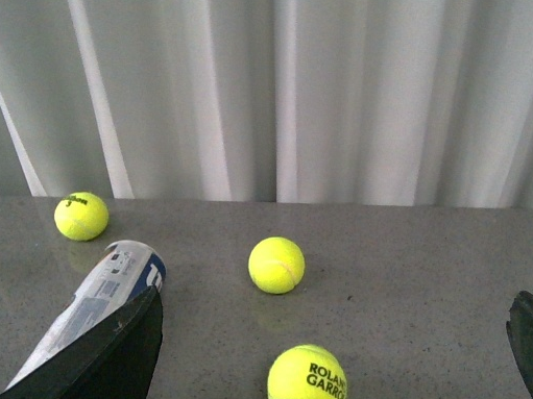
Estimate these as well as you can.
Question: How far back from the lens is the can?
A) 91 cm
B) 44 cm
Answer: B) 44 cm

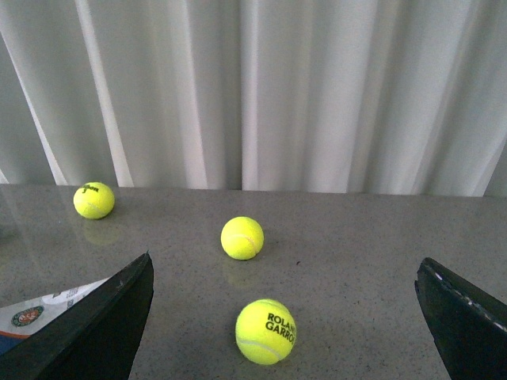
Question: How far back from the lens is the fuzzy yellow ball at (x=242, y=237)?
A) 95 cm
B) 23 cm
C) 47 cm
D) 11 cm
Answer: C) 47 cm

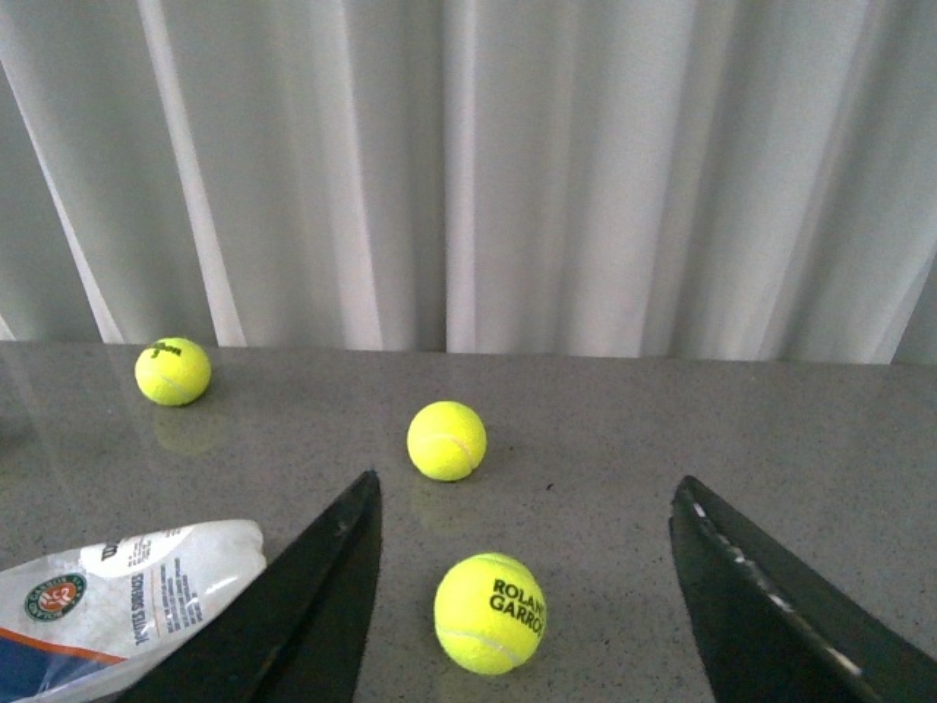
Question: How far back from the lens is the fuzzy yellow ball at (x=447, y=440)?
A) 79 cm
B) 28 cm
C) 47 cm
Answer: C) 47 cm

